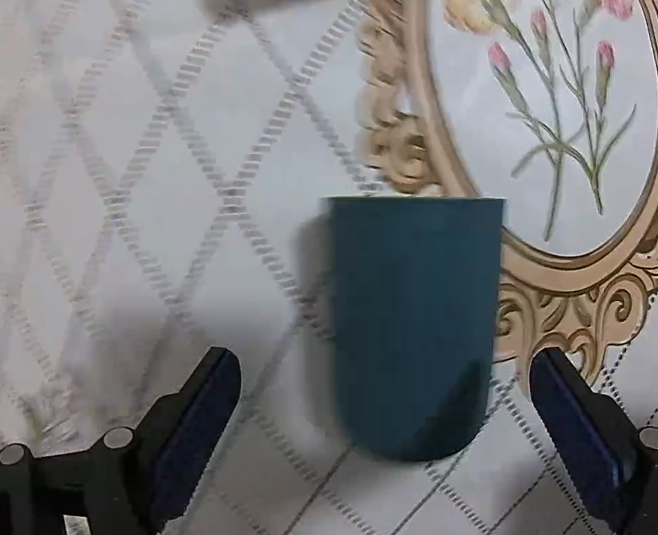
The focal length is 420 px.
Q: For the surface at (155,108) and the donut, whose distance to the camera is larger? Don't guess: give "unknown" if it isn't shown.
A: unknown
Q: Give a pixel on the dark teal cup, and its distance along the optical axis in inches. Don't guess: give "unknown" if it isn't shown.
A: (413,325), 5.5 inches
